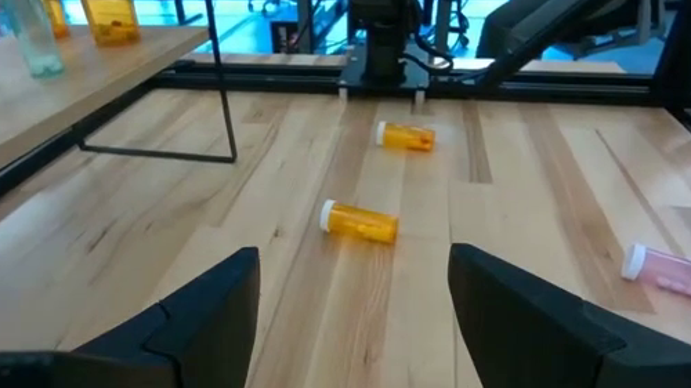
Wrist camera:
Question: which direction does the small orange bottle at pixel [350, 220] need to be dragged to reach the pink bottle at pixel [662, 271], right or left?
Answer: right

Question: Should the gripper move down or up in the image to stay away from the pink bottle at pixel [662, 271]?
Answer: up

